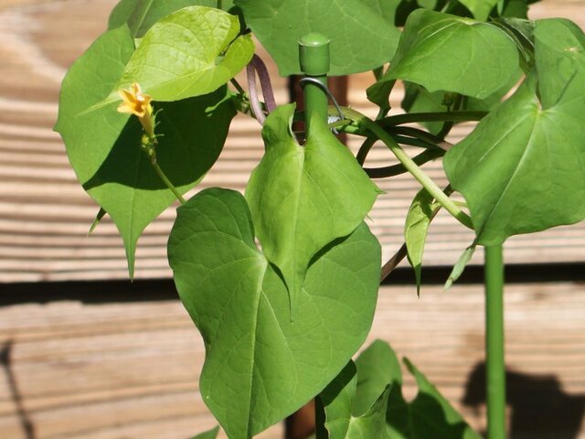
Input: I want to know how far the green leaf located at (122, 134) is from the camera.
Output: 25.6in
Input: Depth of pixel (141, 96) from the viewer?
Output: 22.4in
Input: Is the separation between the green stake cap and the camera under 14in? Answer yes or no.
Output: No
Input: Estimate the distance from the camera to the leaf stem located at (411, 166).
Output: 23.0in
